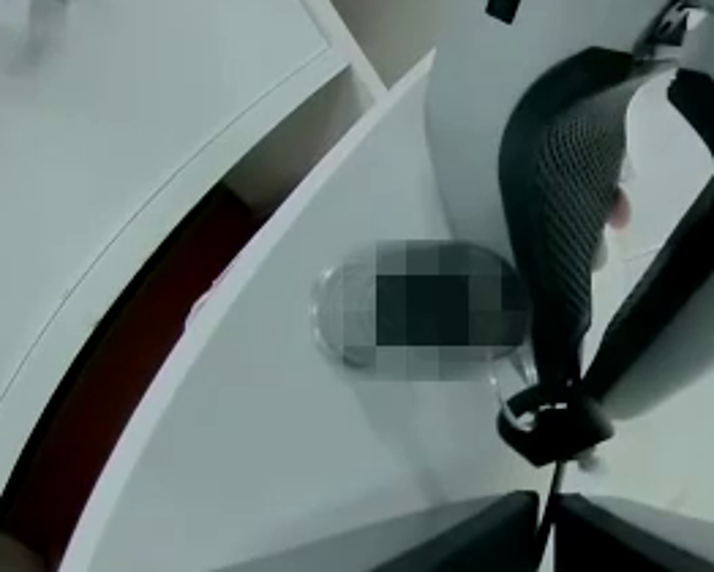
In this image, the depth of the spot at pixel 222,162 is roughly 6.8 in.
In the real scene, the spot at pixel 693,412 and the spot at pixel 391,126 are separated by 18.2 in, point to point.
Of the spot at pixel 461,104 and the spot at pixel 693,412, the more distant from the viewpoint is the spot at pixel 693,412.
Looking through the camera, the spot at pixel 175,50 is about 6.3 in away.
